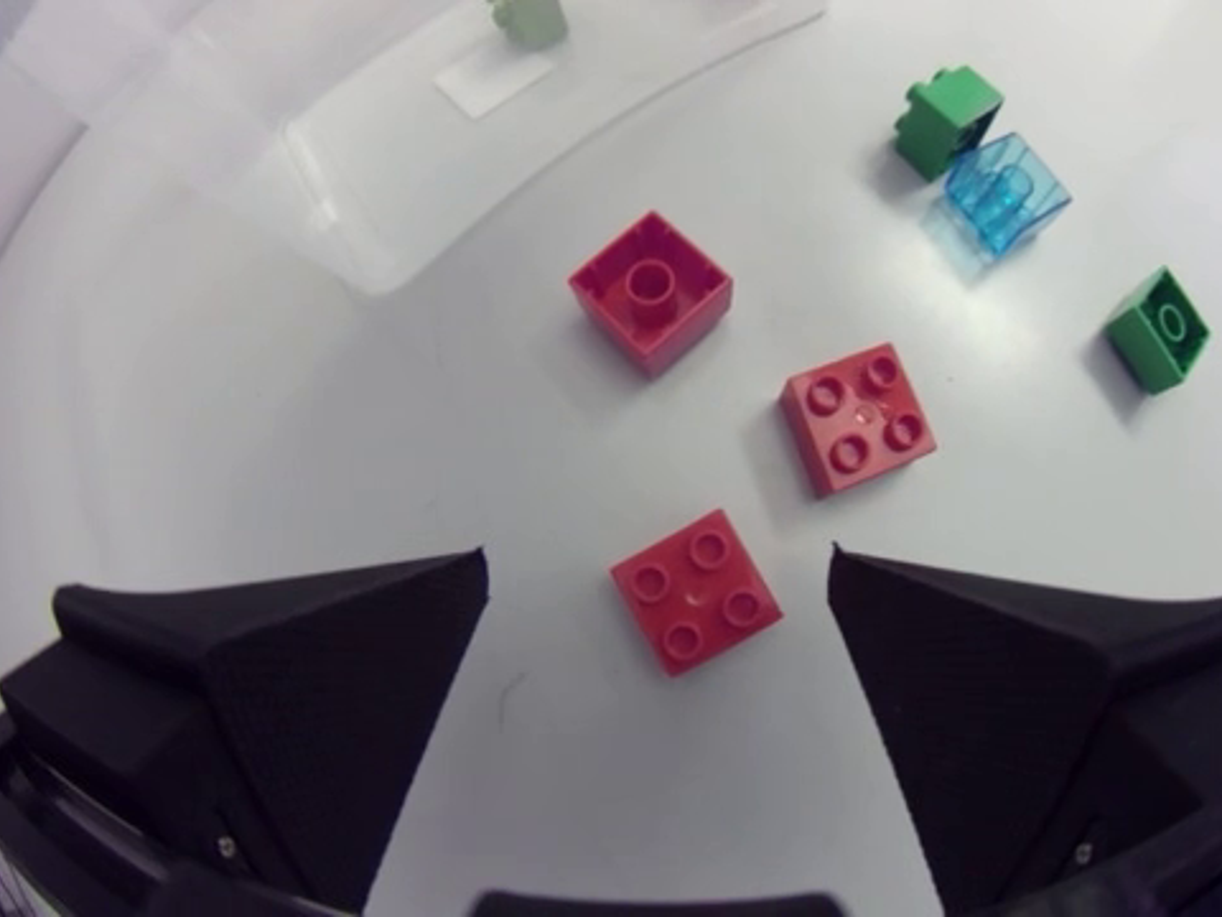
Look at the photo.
How must the red four-stud brick @ 698,592 translate in the camera frame (left/right, up/down, forward/back) to arrive where the single-stud red brick @ 647,289 is? Measure in inches.
left by 0.5in, up by 3.0in, forward by 0.9in
Is a finger opening of 0.86in wide enough for the red four-stud brick @ 698,592?
no
